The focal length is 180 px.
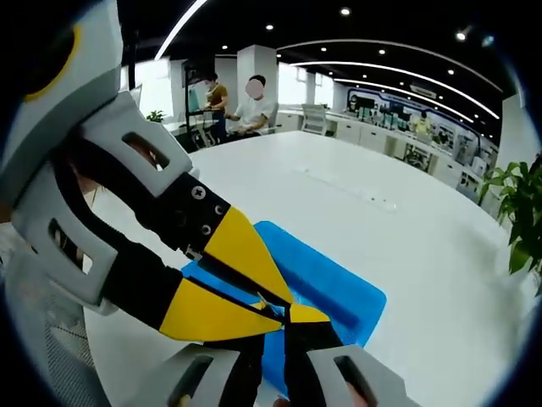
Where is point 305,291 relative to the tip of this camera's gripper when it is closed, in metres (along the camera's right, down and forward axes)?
(0.032, 0.024, 0.064)

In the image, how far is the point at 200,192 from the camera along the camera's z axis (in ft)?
0.21

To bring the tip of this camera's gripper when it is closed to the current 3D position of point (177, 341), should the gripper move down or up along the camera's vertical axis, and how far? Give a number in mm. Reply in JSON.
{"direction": "down", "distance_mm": 72}

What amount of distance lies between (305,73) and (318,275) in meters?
6.28

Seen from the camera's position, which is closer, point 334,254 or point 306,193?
point 334,254

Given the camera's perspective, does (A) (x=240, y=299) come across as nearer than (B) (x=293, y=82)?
Yes

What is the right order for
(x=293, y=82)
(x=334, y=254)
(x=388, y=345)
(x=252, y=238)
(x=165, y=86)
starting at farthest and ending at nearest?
(x=293, y=82) → (x=165, y=86) → (x=334, y=254) → (x=388, y=345) → (x=252, y=238)

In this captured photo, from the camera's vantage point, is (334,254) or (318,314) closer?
(318,314)

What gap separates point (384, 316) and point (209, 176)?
48.4 centimetres

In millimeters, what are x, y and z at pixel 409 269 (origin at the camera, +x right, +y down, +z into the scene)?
(213, 84, 212)

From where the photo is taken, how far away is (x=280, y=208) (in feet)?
1.11

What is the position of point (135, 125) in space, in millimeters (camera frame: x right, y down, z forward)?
(-58, -38, 52)

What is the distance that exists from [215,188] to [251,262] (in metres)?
0.37

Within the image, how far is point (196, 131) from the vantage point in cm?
187.2

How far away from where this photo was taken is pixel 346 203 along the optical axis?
35.6cm

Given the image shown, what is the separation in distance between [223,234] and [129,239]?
317 millimetres

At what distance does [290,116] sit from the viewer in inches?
106.02

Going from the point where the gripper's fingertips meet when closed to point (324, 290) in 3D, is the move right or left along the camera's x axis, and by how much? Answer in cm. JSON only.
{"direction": "right", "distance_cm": 5.3}

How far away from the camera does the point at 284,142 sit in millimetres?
768

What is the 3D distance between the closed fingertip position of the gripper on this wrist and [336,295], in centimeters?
8.1

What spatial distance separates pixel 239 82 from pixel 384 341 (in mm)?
4281

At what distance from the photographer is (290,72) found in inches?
160.24

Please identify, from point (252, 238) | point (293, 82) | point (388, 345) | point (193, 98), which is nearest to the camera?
point (252, 238)

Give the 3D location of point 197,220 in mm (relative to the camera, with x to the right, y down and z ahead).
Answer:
(-27, 2, 60)

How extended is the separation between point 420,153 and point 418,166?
32.6 centimetres

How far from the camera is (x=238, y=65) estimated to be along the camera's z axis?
110.22 inches

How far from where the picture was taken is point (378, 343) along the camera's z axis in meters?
0.13
